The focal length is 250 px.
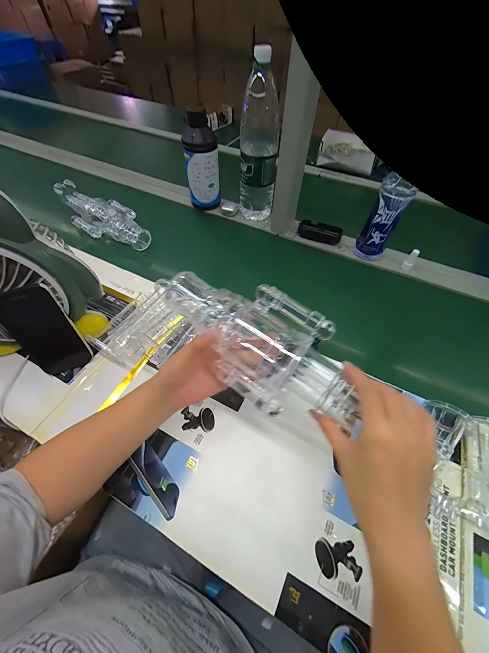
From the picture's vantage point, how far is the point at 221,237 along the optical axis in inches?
30.38

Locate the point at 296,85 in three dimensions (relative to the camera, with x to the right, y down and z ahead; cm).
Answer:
(9.0, -41.0, 43.1)

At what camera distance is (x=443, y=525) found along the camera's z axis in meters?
0.329

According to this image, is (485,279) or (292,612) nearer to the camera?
(292,612)

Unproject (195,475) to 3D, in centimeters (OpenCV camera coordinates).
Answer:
(-6.7, 20.6, 35.1)

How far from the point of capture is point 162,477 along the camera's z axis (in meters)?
0.349

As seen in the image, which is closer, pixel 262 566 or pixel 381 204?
pixel 262 566

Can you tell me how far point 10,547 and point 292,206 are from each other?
73.5 cm

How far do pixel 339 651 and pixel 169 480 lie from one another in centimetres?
25.4

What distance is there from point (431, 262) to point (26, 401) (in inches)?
34.46

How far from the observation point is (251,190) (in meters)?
0.691

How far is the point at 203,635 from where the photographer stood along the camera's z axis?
0.957 ft

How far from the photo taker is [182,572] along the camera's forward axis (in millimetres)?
407

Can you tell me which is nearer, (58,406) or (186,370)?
(186,370)

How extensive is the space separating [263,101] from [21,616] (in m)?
0.790

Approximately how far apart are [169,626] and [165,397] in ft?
0.786

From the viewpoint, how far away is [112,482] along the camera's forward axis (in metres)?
0.344

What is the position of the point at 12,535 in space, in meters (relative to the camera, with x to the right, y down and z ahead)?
(-0.229, 0.207, 0.250)

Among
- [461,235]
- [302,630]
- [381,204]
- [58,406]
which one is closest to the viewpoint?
[302,630]

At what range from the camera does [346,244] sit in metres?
0.647

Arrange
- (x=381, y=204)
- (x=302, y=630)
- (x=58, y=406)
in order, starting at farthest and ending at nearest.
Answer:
(x=381, y=204) → (x=58, y=406) → (x=302, y=630)

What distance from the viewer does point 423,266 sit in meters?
0.610

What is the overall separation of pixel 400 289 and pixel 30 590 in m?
0.782
